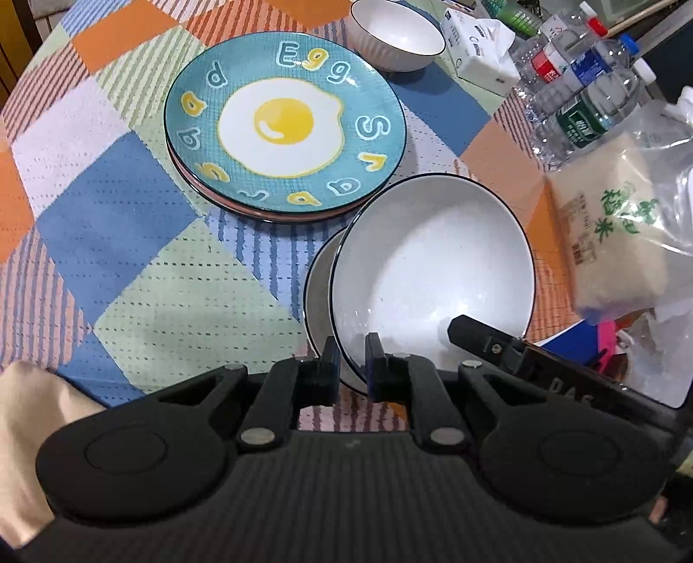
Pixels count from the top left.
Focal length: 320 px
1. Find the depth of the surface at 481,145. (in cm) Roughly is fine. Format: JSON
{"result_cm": 35}
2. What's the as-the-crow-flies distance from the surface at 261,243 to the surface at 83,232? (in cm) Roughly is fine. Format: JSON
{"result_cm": 16}
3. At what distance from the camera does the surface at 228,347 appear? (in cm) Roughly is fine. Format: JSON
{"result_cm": 21}
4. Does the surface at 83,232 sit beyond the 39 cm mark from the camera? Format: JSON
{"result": false}
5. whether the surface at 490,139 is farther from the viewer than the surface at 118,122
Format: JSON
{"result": true}
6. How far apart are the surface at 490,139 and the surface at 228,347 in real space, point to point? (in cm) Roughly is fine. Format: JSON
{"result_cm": 38}
